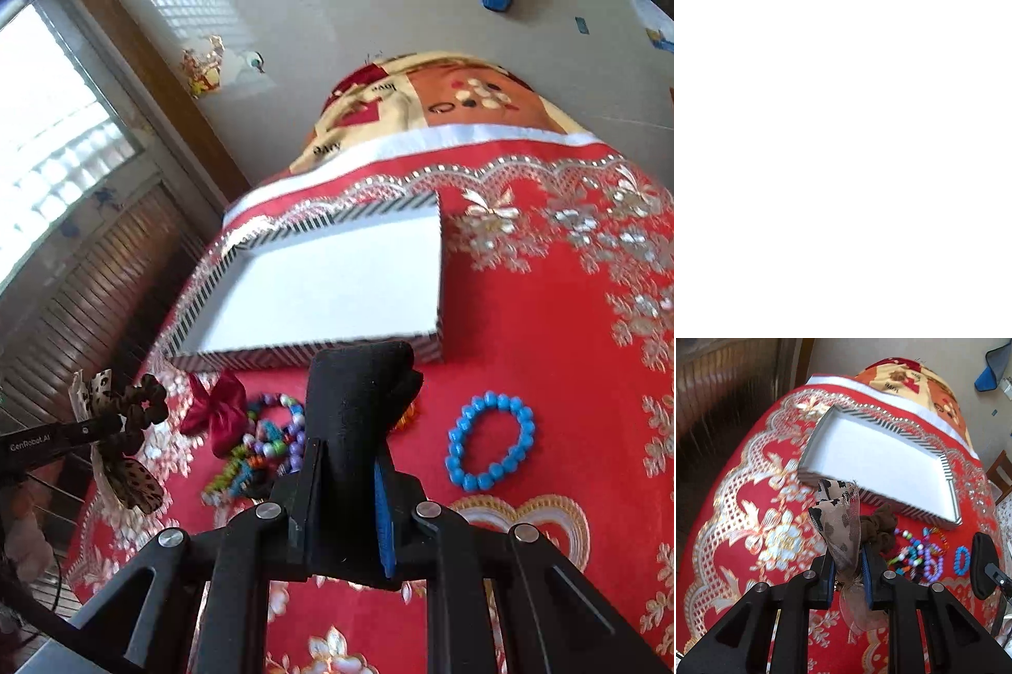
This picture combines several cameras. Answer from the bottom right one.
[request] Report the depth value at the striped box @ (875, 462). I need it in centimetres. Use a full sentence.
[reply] The estimated depth of the striped box @ (875, 462) from the camera is 31.5cm.
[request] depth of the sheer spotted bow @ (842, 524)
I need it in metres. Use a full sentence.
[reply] Seen from the camera, the sheer spotted bow @ (842, 524) lies at a depth of 0.085m.
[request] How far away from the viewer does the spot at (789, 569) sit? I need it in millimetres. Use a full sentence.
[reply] The estimated depth of the spot at (789, 569) from the camera is 187mm.
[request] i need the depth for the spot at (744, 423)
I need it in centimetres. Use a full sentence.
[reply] In camera coordinates, the spot at (744, 423) has a depth of 39.2cm.
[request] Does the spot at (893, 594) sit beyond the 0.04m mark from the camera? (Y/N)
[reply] Y.
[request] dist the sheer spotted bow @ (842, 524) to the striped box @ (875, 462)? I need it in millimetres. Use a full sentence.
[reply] Going straight from the sheer spotted bow @ (842, 524) to the striped box @ (875, 462) covers 259mm.
